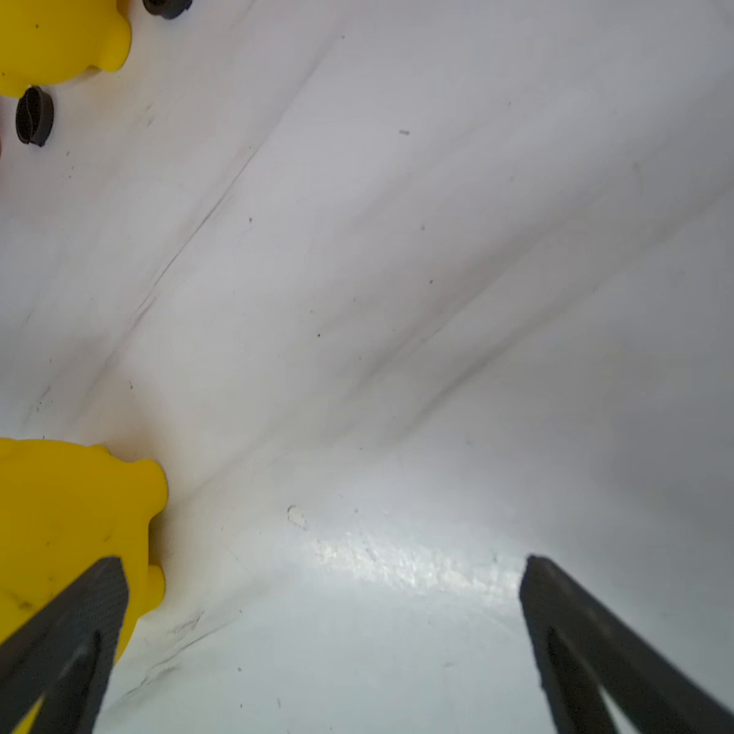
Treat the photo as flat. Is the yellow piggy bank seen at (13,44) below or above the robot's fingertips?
The yellow piggy bank seen at (13,44) appears above the robot's fingertips in the photo.

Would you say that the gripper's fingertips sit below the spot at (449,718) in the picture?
No.

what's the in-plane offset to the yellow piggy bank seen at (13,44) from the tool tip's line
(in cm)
That's 13.9 cm to the left and 12.1 cm up.

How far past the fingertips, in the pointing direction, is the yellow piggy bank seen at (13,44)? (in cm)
Approximately 15.7 cm.

